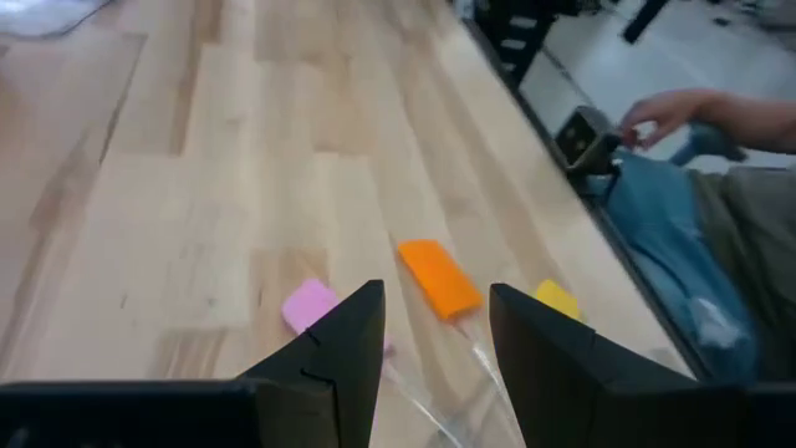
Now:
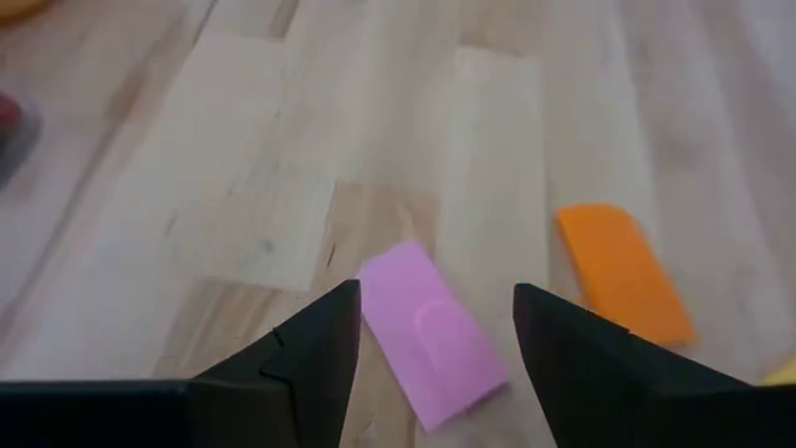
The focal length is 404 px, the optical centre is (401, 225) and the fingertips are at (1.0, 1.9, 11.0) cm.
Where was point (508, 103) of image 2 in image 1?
[354, 187]
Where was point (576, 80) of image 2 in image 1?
[393, 168]
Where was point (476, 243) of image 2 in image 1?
[354, 274]
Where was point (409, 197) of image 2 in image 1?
[304, 251]
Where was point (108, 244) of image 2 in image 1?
[71, 323]
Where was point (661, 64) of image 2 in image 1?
[438, 155]
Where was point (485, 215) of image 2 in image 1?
[355, 256]
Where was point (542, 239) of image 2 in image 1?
[393, 265]
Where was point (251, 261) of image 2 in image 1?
[201, 314]
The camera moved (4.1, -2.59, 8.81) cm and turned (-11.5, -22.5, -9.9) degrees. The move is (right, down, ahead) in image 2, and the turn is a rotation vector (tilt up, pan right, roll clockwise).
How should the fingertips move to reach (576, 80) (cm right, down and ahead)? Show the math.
Match in image 1: (393, 168)
Lens distortion: small
Corrected for the turn = (393, 168) rotated by (11.5, 22.5, 9.9) degrees = (582, 87)
Disparity in y = 87 - 80 = 7 px, too small to triangulate
Estimated depth: about 23.0 cm
Right of the camera: about 10.1 cm
Down from the camera: about -8.4 cm
From the fingertips = (right, down, depth) - fingertips = (10.1, -8.4, 23.0) - (1.0, 1.9, 11.0) = (9.1, -10.3, 12.0) cm
Would closing now pinch that exact spot? no
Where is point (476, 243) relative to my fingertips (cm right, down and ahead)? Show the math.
Match in image 1: (354, 274)
Lens distortion: small
Corrected for the turn = (354, 274) rotated by (11.5, 22.5, 9.9) degrees = (515, 197)
Disparity in y = 197 - 243 = -46 px
Pixels from centre = 197 - 225 = -28 px
Depth = (focal length * move down - pixels from centre * move ahead) / disparity = (404 * (-2.59) - (-28) * 8.81) / (-46) = (-1046.36 - (-246.68)) / (-46) = -799.68 / (-46) = 17.4 cm
Right of the camera = (x - centre x) * depth / focal length = (476 - 401) * 17.4 / 404 = 3.2 cm
Down from the camera = (y - centre y) * depth / focal length = (243 - 225) * 17.4 / 404 = 0.8 cm
From the fingertips = (right, down, depth) - fingertips = (3.2, 0.8, 17.4) - (1.0, 1.9, 11.0) = (2.2, -1.1, 6.4) cm
Would closing now pinch that exact spot? no
